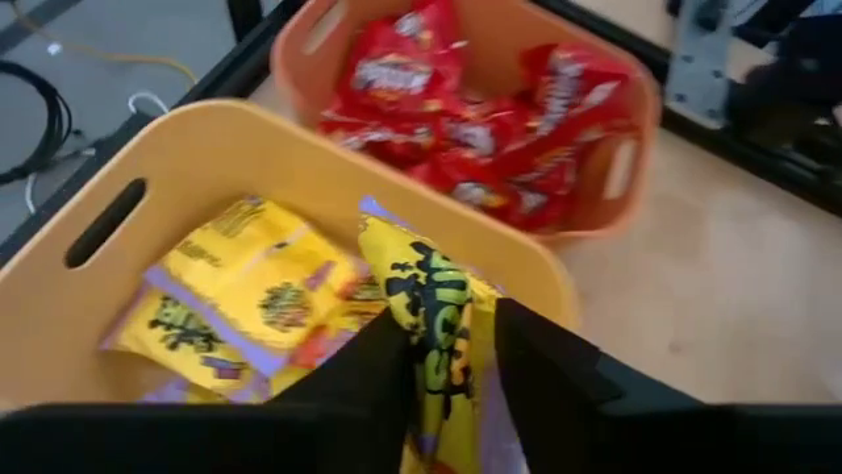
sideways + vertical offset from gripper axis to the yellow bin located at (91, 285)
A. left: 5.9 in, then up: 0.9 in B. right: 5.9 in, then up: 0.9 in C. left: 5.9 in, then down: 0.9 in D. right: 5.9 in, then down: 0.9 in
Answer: C. left: 5.9 in, then down: 0.9 in
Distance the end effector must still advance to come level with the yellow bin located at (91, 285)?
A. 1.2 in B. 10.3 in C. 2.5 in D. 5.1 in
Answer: C. 2.5 in
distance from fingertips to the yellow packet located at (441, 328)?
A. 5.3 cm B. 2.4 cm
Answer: B. 2.4 cm
